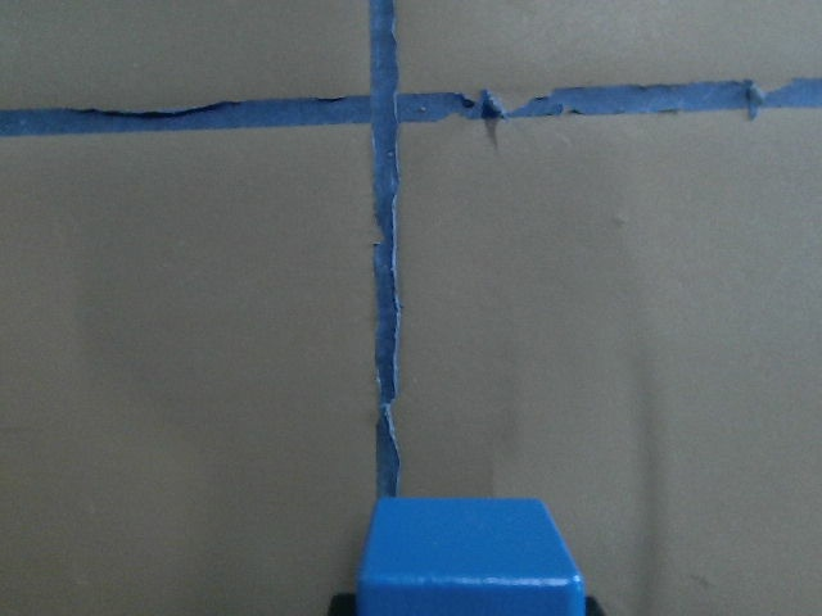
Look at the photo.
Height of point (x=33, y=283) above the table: 0.0 cm
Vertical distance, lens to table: 20.9 cm
